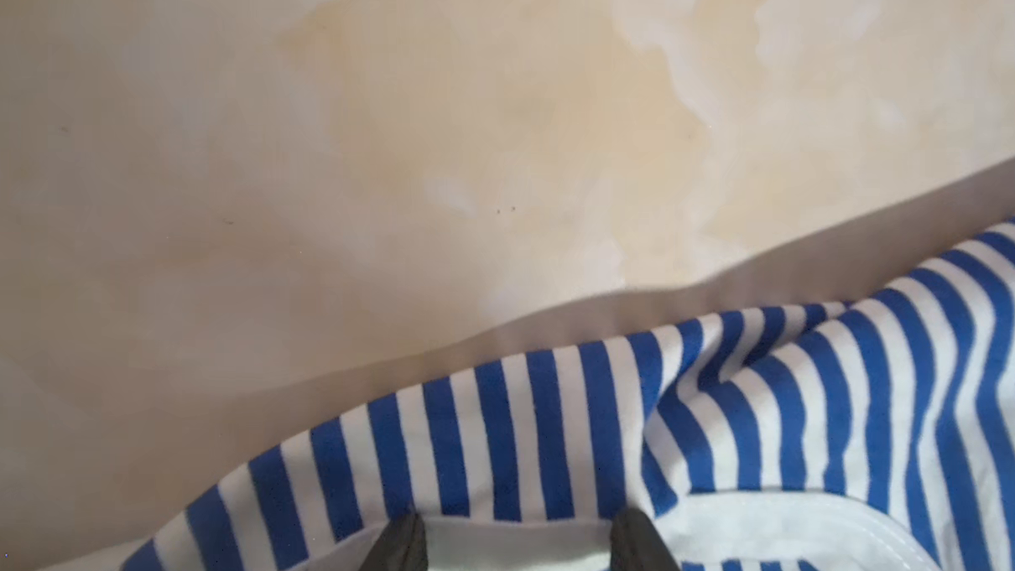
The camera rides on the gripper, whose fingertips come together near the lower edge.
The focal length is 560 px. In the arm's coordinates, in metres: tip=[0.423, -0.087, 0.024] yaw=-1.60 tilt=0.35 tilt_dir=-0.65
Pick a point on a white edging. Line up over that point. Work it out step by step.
White edging: at (907, 558)
Spot straight below the gripper: (507, 557)
Gap right in the image ~ 0.084 m
Gap up in the image ~ -0.016 m
Image right, in the arm's axes = (cos(yaw), sin(yaw)) = (cos(-1.60), sin(-1.60)) = (-0.029, -1.000)
Image up, in the arm's axes = (-sin(yaw), cos(yaw)) = (1.000, -0.029)
Move = gap right * image right + gap up * image up = 0.084 * (-0.029, -1.000) + (-0.016) * (1.000, -0.029) = (-0.018, -0.084) m
Target = tip + move = (0.423, -0.087) + (-0.018, -0.084) = (0.405, -0.171) m
Length of the move = sqrt((-0.018)**2 + (-0.084)**2) = 0.086 m
Lined up to begin with (within 0.02 m)? 0.086 >= 0.02, so no
